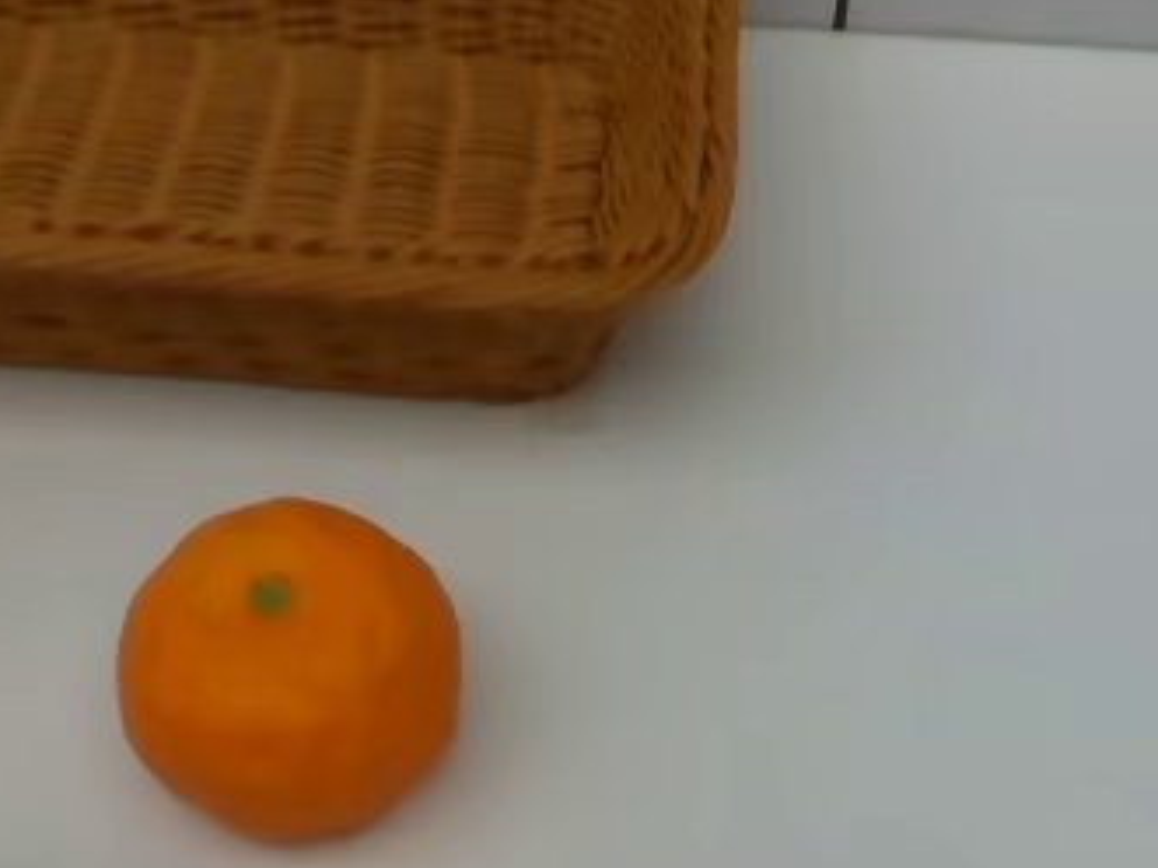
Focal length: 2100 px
Input: Could a parallel gripper set to 4 inches close around the orange at pixel (295, 638)?
Output: Yep
Input: Which of these is closer to the viewer: the orange at pixel (295, 638) or the tan basket at pixel (295, 113)?
Output: The orange
